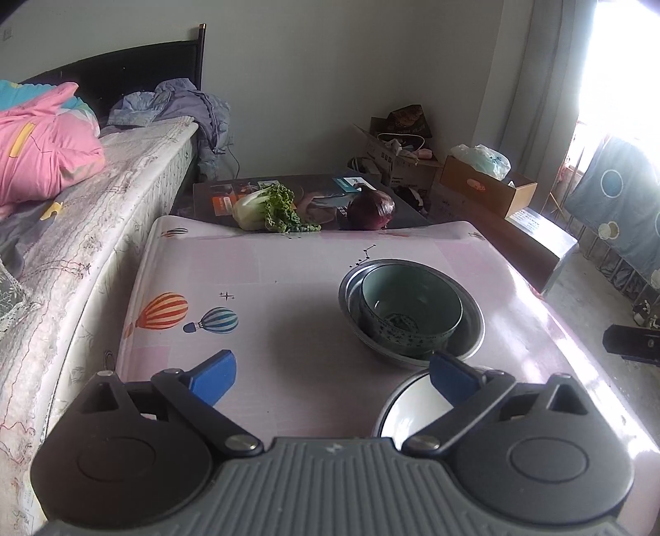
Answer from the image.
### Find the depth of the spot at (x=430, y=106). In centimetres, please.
154.5 centimetres

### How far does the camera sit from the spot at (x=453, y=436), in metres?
0.061 metres

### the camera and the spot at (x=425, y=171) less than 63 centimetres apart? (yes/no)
No

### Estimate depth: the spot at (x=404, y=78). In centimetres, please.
157.9 centimetres

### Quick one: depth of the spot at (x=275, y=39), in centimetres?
127.7 centimetres

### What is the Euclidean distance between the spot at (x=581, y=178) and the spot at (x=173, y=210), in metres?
2.741 metres

